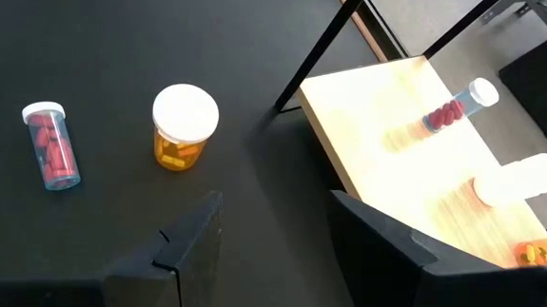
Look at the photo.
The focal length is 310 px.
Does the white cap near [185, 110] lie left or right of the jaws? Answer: Left.
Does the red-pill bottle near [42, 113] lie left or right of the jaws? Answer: Left.
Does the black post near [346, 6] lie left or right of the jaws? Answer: Right.
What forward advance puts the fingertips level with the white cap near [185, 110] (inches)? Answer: 4.5in.
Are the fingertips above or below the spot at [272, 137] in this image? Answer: Below.
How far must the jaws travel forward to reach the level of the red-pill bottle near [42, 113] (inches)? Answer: 4.9in.
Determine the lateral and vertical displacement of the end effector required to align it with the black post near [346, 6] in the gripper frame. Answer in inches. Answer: Right by 2.1in and up by 3.1in.
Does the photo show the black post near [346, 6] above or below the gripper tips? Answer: Above.
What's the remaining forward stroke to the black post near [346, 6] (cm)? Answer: 14.0cm.
